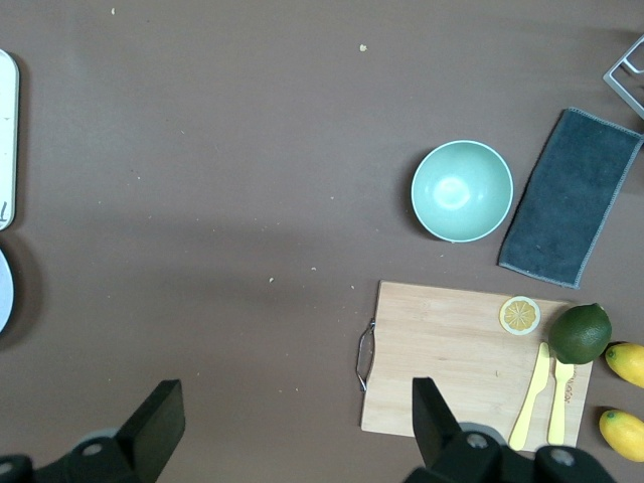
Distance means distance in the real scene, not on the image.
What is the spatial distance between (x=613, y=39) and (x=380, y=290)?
47.6cm

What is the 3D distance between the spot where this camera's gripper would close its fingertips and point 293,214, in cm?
42.7

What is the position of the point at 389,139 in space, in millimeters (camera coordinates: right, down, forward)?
(94, -149, 560)

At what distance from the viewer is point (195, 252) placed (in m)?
0.59

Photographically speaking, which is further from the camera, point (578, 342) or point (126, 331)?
point (126, 331)

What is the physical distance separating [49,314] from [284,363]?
1.239 feet

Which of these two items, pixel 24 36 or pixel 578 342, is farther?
pixel 24 36

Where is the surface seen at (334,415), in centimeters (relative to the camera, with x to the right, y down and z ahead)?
(1.6, 27.1, 61.0)

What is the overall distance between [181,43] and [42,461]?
0.70 metres

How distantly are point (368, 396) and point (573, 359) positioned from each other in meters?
0.29

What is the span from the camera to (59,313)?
60.7 cm

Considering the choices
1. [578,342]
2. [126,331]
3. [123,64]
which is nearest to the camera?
[578,342]

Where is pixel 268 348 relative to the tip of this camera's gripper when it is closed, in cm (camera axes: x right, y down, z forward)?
(-7.6, 10.4, 43.8)

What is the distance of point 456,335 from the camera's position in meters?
0.58

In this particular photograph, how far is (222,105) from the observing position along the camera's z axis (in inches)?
22.13

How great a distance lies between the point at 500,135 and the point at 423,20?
0.639ft

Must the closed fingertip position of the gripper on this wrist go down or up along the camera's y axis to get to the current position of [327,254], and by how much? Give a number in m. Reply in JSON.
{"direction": "up", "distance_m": 0.043}

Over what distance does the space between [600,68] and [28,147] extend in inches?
33.01

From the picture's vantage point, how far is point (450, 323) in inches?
22.62

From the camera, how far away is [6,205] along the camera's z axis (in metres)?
0.58

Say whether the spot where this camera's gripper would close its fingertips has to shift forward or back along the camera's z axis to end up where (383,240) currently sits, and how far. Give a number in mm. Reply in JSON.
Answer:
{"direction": "forward", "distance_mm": 413}

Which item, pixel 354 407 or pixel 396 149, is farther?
pixel 354 407

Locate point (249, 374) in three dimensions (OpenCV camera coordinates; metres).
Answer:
(-0.118, 0.206, 0.608)

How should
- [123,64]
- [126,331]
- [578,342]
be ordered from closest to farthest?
1. [578,342]
2. [123,64]
3. [126,331]

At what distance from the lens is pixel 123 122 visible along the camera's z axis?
22.42 inches

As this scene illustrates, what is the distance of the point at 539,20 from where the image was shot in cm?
53.6

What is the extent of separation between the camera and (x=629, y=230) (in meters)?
0.56
